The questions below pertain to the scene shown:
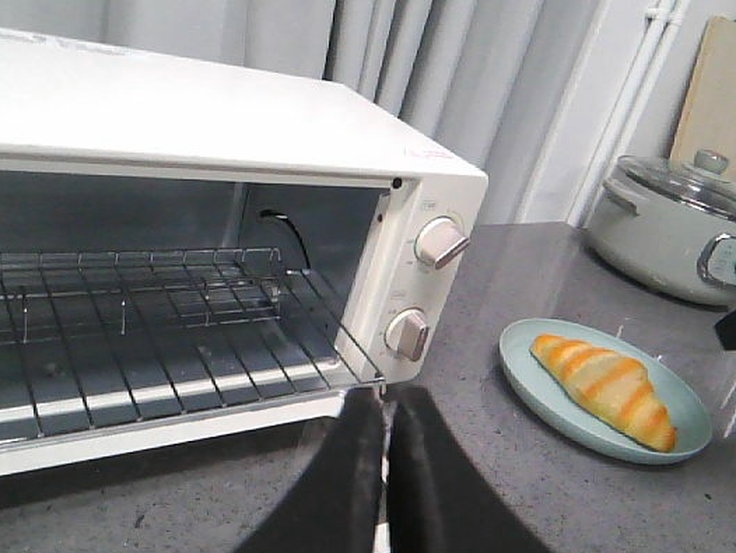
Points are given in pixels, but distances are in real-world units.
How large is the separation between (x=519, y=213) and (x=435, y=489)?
3.395 feet

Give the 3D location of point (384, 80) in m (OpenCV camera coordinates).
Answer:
(0.018, -0.225, 0.782)

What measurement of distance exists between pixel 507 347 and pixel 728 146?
2.605 ft

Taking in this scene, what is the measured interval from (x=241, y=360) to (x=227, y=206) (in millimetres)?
178

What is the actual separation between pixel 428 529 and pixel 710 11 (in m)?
1.187

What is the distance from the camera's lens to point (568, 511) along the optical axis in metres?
0.503

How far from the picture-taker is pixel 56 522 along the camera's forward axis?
0.391m

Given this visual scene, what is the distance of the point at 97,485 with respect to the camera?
1.382 feet

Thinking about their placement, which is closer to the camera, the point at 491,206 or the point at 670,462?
the point at 670,462

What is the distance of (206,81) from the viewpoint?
0.513 metres

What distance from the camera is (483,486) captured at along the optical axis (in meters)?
0.083

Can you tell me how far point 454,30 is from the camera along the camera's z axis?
0.777 m

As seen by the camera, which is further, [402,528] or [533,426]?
[533,426]

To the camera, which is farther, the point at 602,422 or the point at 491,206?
the point at 491,206

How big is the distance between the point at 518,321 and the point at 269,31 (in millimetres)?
371

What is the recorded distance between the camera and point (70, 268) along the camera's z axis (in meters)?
0.560

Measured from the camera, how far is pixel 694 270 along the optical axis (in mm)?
891

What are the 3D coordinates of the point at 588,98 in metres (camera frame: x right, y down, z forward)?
(0.339, -0.274, 1.043)

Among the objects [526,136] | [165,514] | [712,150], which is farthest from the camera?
[712,150]

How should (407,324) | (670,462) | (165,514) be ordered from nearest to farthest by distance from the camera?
(165,514), (407,324), (670,462)

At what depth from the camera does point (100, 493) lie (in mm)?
416

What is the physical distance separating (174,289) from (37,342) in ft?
0.394

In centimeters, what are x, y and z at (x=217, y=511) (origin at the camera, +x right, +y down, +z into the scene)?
(-8.9, 14.0, 42.6)
